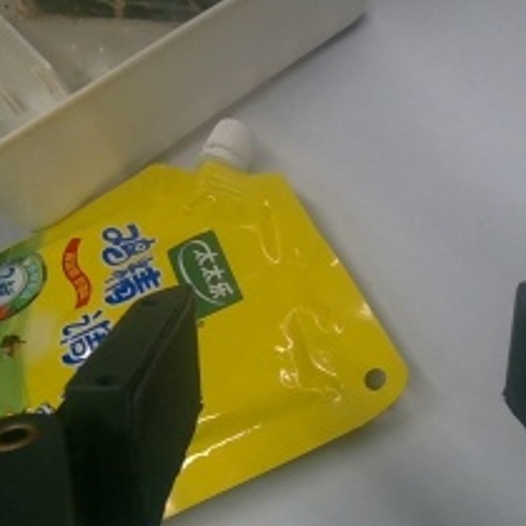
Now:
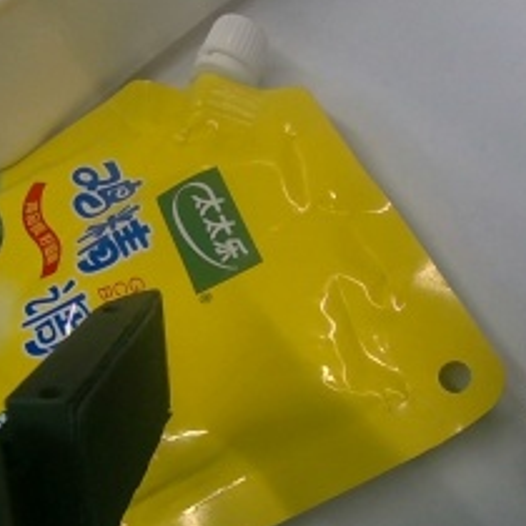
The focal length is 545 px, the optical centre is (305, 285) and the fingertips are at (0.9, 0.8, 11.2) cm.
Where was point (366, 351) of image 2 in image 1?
[313, 361]
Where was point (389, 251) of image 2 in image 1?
[335, 292]
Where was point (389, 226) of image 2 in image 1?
[336, 275]
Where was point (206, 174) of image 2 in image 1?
[205, 234]
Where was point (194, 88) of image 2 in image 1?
[199, 172]
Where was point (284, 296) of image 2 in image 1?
[257, 323]
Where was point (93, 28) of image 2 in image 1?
[125, 126]
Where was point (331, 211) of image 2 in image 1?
[295, 263]
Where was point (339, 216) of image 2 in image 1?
[301, 267]
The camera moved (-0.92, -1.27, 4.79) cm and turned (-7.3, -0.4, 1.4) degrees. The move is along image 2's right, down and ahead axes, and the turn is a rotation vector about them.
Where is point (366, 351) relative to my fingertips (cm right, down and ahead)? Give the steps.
Match in image 1: (313, 361)
Lens distortion: small
Corrected for the turn = (313, 361) rotated by (7.3, 0.4, -1.4) degrees = (318, 291)
Shift in y = 291 - 351 = -60 px
Pixels from centre = 291 - 285 = 6 px
Depth = (focal length * move down - pixels from centre * move ahead) / shift = (545 * (-1.27) - 6 * 4.79) / (-60) = (-692.15 - 28.74) / (-60) = -720.89 / (-60) = 12.0 cm
Right of the camera = (x - centre x) * depth / focal length = (366 - 305) * 12.0 / 545 = 1.3 cm
Down from the camera = (y - centre y) * depth / focal length = (351 - 285) * 12.0 / 545 = 1.5 cm
From the fingertips = (right, down, depth) - fingertips = (1.3, 1.5, 12.0) - (0.9, 0.8, 11.2) = (0.4, 0.7, 0.8) cm
If I closed now, would that point be between the fingertips? maybe
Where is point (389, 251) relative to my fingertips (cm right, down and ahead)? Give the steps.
Match in image 1: (335, 292)
Lens distortion: small
Corrected for the turn = (335, 292) rotated by (7.3, 0.4, -1.4) degrees = (338, 221)
Shift in x = 338 - 389 = -51 px
Pixels from centre = 338 - 305 = 33 px
Depth = (focal length * move right - pixels from centre * move ahead) / shift = (545 * (-0.92) - 33 * 4.79) / (-51) = (-501.4 - 158.07) / (-51) = -659.47 / (-51) = 12.9 cm
Right of the camera = (x - centre x) * depth / focal length = (389 - 305) * 12.9 / 545 = 2.0 cm
Down from the camera = (y - centre y) * depth / focal length = (251 - 285) * 12.9 / 545 = -0.8 cm
From the fingertips = (right, down, depth) - fingertips = (2.0, -0.8, 12.9) - (0.9, 0.8, 11.2) = (1.1, -1.6, 1.7) cm
If I closed now, would that point be between the fingertips? no
